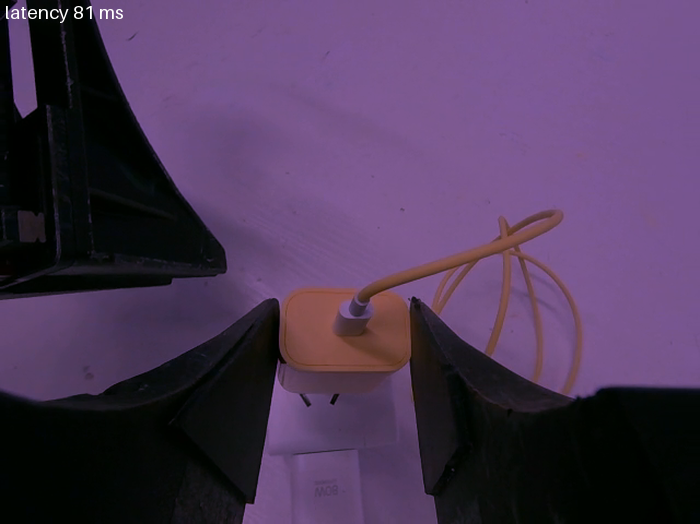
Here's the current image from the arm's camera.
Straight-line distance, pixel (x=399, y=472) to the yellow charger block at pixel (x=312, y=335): 146 millimeters.
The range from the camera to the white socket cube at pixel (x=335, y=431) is 189 millimeters.
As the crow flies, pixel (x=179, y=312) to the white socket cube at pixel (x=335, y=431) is 135 millimeters.
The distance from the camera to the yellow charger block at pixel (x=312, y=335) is 132 millimeters.
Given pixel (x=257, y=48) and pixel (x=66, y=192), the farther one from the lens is pixel (x=257, y=48).
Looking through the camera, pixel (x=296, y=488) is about 185 millimeters away.
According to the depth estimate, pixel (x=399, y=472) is 237 millimeters from the camera.
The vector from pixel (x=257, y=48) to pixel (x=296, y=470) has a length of 333 millimeters.
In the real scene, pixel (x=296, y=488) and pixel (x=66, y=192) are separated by 146 millimeters, point to point.
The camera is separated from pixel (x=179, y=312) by 267 millimeters.
